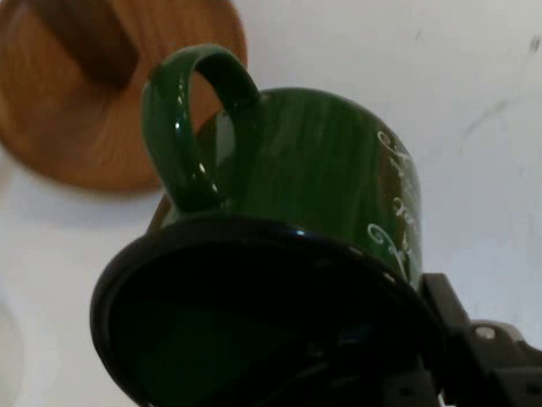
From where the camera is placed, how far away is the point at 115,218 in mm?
380

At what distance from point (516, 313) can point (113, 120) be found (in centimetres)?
23.2

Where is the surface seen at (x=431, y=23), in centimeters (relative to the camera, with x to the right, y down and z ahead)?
(9.1, -10.2, 39.3)

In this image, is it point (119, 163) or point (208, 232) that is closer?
point (208, 232)

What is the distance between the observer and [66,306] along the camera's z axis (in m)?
0.370

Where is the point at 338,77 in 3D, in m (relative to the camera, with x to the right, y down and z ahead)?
(0.038, -0.071, 0.389)

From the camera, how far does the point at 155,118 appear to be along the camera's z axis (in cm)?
13.4

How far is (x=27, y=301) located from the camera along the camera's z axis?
0.373 m

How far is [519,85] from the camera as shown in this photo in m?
0.379

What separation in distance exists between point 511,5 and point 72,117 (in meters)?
0.251

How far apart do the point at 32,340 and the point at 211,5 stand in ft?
0.676

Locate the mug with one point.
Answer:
[298,251]

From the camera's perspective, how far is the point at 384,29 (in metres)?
0.395

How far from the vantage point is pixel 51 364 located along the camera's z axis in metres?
0.364

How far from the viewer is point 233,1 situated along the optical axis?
40.6cm

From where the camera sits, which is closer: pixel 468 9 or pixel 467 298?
pixel 467 298

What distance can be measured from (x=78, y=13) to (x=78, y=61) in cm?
6.0

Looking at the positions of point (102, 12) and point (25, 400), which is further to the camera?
point (25, 400)
